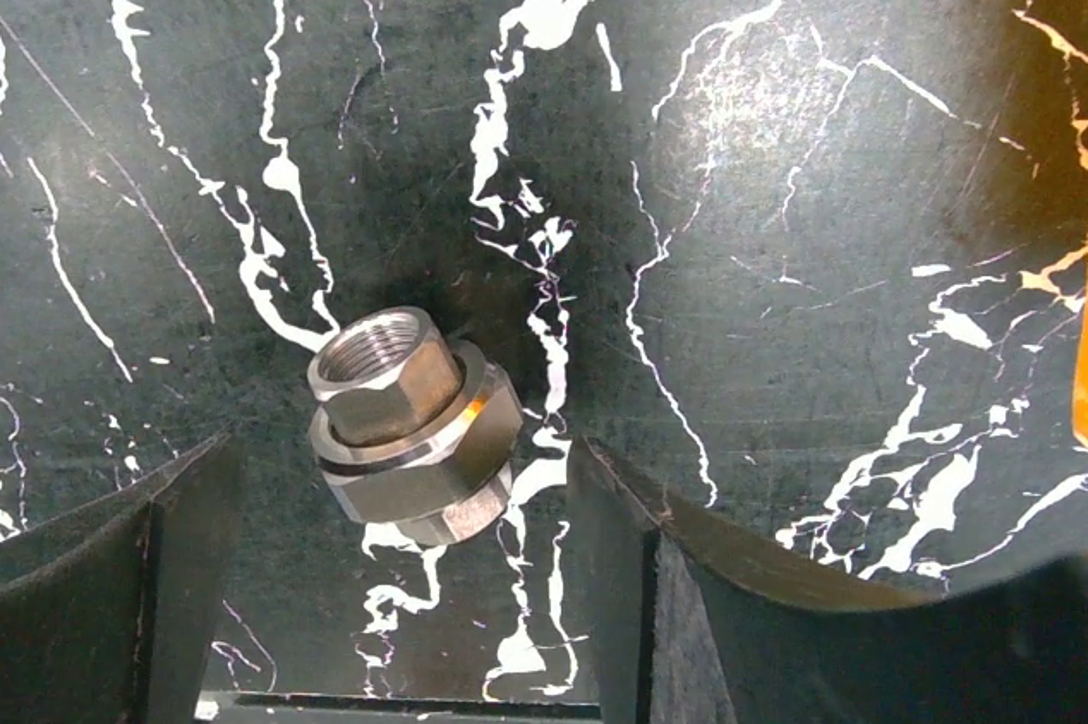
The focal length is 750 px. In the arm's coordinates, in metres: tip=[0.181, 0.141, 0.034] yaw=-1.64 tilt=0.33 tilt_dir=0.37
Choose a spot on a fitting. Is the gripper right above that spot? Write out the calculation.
Fitting: at (416, 419)
Spot straight below the gripper: (401, 454)
Gap right in the image: about 0.005 m
Gap up in the image: about 0.016 m
Image right, in the arm's axes = (cos(yaw), sin(yaw)) = (cos(-1.64), sin(-1.64)) = (-0.069, -0.998)
Image up, in the arm's axes = (-sin(yaw), cos(yaw)) = (0.998, -0.069)
Move = gap right * image right + gap up * image up = 0.005 * (-0.069, -0.998) + 0.016 * (0.998, -0.069) = (0.016, -0.006) m
Goal = tip + move = (0.181, 0.141) + (0.016, -0.006) = (0.197, 0.135) m
Distance to move = sqrt(0.016^2 + (-0.006)^2) = 0.017 m
Lined up (within 0.02 m)? 0.017 < 0.02, so yes
